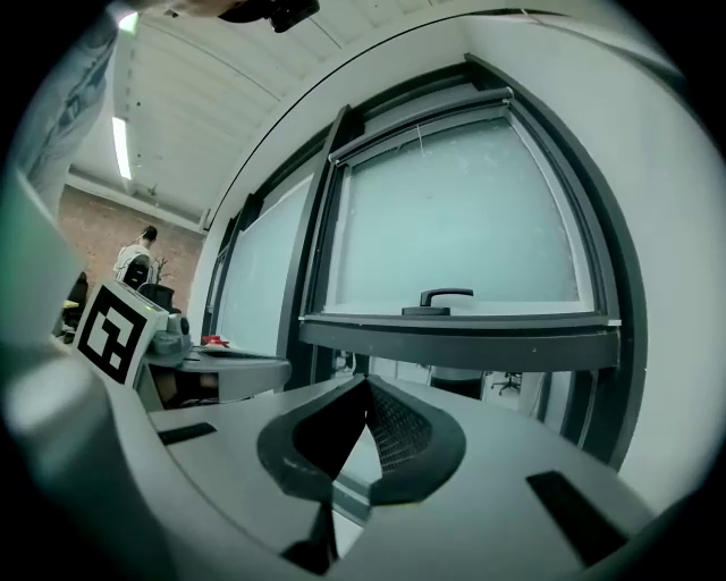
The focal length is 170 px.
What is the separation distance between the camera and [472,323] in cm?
29.7

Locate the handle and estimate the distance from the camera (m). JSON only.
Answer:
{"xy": [425, 297], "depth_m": 0.396}

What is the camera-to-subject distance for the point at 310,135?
115.2 cm

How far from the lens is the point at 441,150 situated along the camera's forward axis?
504 mm

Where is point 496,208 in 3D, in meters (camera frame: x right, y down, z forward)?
(0.352, -0.224, 0.371)

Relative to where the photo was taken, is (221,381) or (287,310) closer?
(221,381)

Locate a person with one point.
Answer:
(137, 264)

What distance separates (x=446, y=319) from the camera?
1.086 feet

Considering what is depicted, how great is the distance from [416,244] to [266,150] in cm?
185.6

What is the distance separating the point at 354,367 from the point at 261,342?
2.085 feet

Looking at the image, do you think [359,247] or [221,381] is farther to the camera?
[359,247]

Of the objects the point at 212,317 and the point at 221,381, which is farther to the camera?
the point at 212,317

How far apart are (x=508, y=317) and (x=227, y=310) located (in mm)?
2045

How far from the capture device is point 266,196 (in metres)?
1.810

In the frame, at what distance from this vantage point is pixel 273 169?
4.917 feet

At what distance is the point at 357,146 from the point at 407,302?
72.6 centimetres

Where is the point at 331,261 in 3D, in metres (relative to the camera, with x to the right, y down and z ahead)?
(-0.136, -0.117, 0.667)

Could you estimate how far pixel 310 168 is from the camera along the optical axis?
4.012 feet

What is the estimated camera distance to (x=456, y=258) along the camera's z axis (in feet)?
1.355
